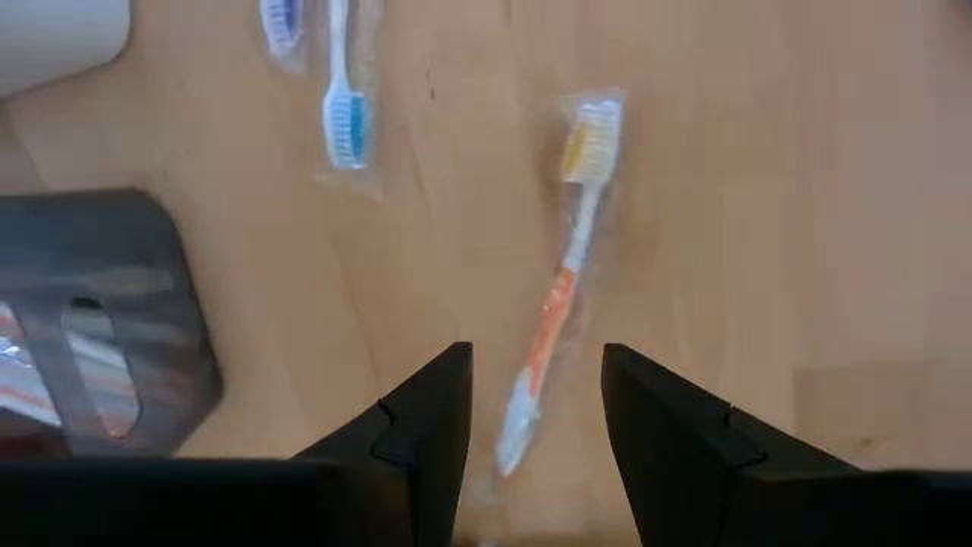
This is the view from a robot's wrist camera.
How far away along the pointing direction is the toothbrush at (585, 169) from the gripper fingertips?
3.9 in
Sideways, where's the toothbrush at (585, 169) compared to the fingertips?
right 1.1 in
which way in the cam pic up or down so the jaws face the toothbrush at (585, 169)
up
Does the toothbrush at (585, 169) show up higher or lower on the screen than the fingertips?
higher
